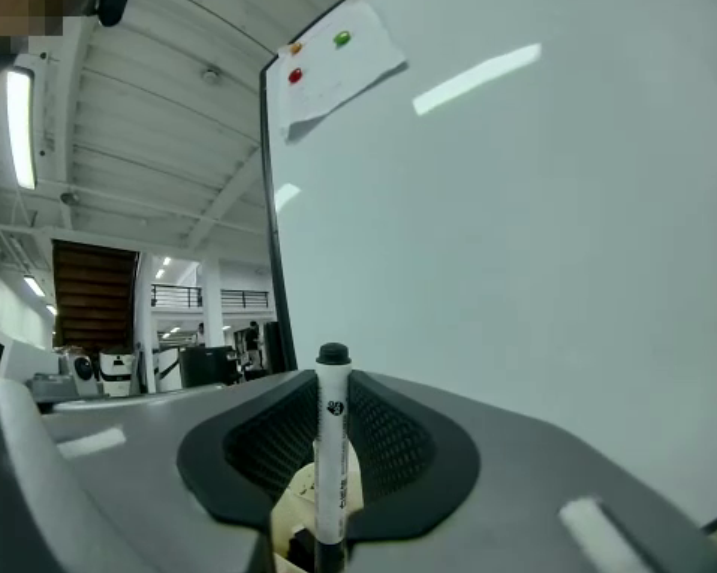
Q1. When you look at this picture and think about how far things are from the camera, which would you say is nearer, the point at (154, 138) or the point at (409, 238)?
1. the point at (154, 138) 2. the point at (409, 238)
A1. 2.

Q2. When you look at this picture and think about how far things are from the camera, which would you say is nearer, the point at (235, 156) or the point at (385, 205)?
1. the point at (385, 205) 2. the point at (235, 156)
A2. 1.

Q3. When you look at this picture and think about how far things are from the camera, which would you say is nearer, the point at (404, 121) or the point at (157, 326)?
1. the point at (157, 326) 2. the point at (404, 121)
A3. 2.

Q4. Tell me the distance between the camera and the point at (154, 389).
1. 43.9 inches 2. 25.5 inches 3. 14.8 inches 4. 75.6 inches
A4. 4.

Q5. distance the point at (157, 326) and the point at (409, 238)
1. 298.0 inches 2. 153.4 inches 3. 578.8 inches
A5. 2.

